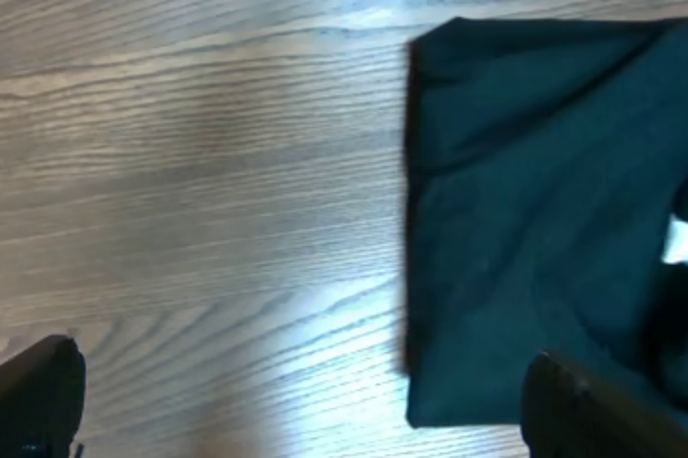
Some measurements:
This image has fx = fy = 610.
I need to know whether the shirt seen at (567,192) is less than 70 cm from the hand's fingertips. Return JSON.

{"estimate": true}

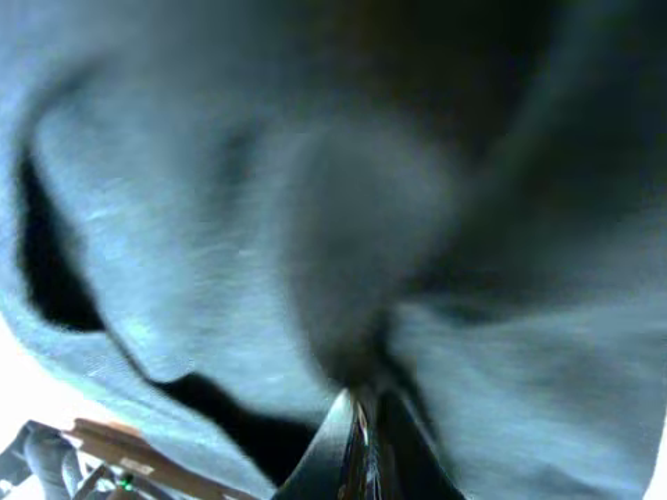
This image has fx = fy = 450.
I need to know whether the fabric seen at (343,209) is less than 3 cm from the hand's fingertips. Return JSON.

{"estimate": false}

